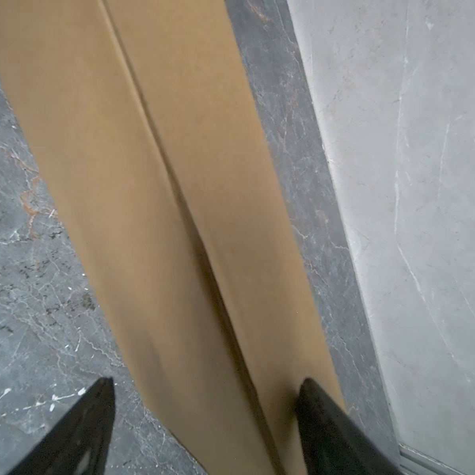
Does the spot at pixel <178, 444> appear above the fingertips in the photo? nope
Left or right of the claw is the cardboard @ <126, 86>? left
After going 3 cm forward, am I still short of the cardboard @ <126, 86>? nope
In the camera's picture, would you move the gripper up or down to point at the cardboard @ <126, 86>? up
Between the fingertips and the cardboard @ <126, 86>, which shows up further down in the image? the fingertips
